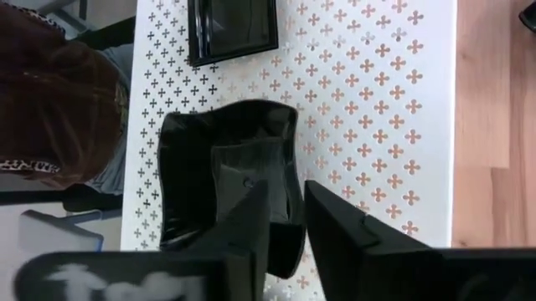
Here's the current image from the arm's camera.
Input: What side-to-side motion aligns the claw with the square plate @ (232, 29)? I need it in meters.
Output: Left: 0.034 meters
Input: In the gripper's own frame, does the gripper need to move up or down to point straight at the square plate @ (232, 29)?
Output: Up
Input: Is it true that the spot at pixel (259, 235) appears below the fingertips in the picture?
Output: Yes
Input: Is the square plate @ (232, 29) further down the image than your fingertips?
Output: No
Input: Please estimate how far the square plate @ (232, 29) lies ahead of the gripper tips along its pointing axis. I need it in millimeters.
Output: 99 millimeters
